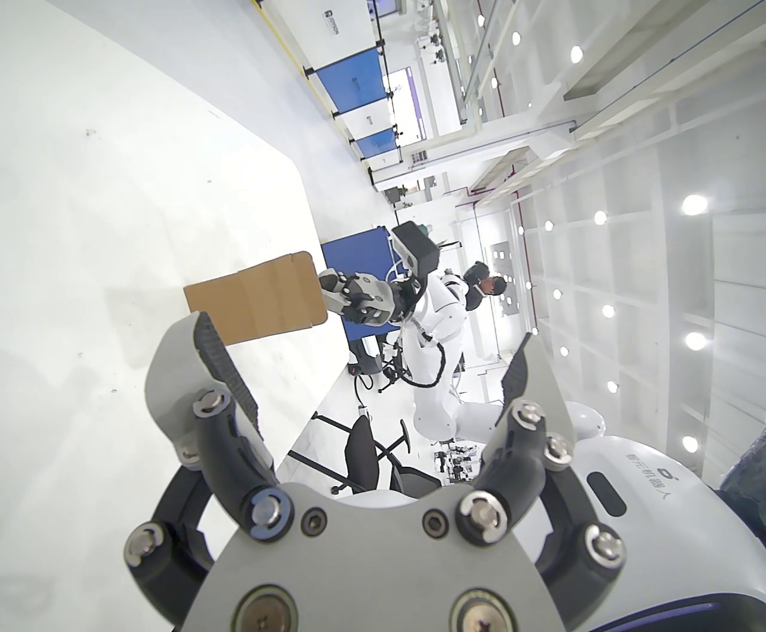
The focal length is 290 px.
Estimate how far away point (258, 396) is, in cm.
43.7
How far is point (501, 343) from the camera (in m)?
6.784
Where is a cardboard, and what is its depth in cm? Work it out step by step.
Location: (272, 297)
Endpoints: (246, 268), (266, 335)
Size in the image = √((266 - 246)² + (335 - 268)²) = 70 px
Real size ≈ 7.8 cm
Distance from the camera = focal length · real size / size in the image = 290 · 7.8 / 70 = 32.3 cm
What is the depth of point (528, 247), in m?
6.665
